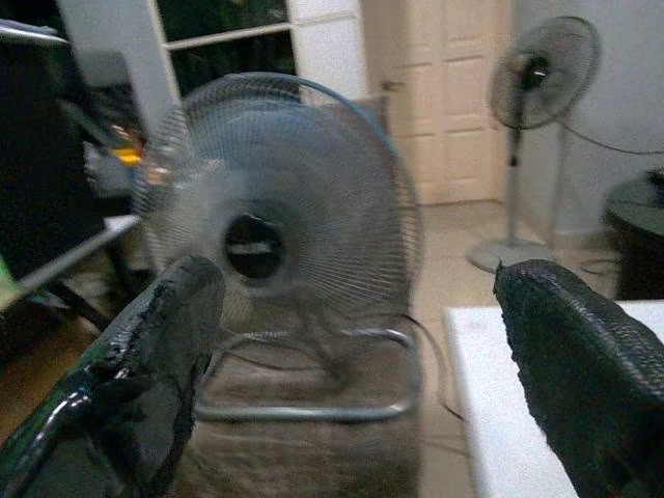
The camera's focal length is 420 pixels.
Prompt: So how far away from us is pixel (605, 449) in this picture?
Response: 6.6 cm.

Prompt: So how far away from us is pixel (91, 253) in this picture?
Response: 73.0 cm.

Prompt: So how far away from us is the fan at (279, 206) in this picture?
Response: 52.5 cm.

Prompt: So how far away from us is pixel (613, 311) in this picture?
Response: 7.1 cm.

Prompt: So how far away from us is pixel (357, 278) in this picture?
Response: 54.0 cm.

